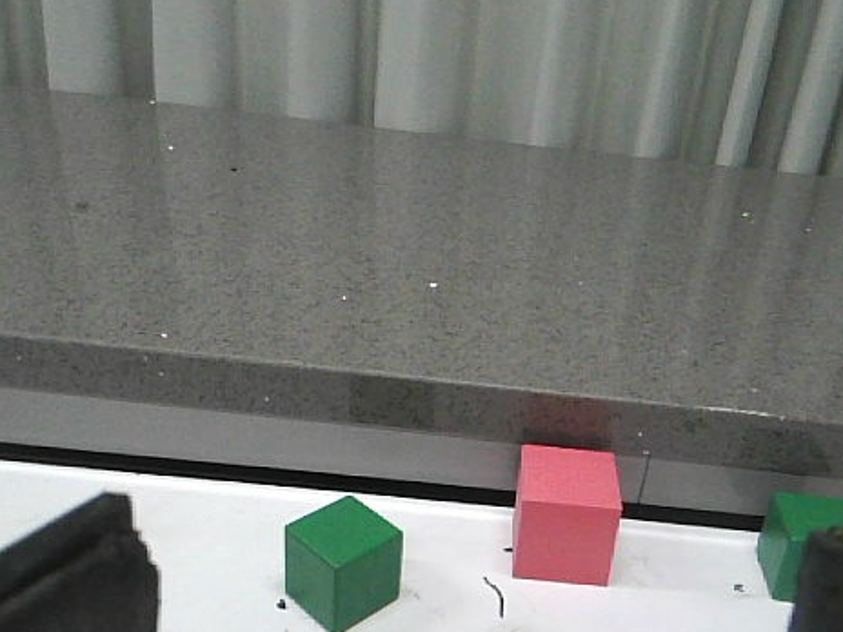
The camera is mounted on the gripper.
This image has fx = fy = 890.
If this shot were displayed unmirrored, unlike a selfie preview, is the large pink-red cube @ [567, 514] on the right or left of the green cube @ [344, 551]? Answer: Right
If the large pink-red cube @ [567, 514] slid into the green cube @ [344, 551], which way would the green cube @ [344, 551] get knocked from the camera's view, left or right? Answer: Left
